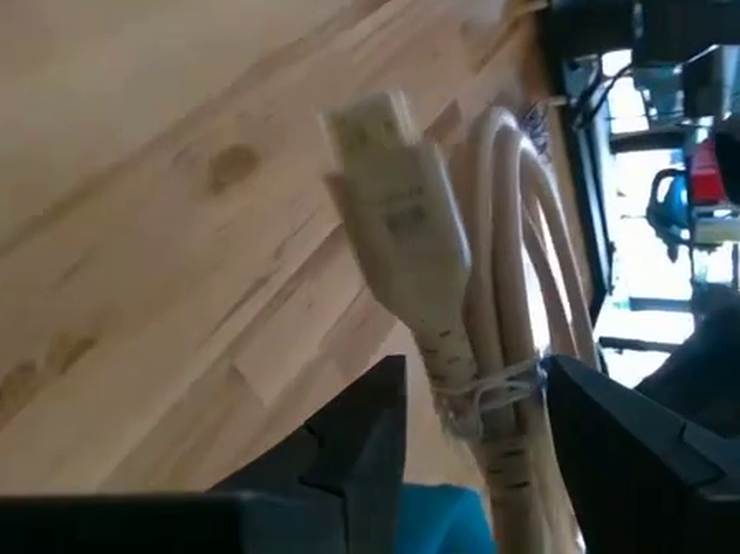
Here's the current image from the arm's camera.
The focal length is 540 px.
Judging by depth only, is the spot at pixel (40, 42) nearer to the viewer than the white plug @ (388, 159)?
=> No
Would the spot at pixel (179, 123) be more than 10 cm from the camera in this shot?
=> Yes
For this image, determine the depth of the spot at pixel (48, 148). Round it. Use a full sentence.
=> The range from the camera to the spot at pixel (48, 148) is 20 cm.
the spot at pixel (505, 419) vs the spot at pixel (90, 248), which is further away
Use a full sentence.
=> Between the spot at pixel (505, 419) and the spot at pixel (90, 248), the more distant from the lens is the spot at pixel (90, 248).
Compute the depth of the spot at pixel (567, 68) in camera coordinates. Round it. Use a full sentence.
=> The spot at pixel (567, 68) sits 58 cm from the camera.
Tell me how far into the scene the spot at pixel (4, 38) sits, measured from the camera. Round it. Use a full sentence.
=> Judging by eye, the spot at pixel (4, 38) is 19 cm from the camera.
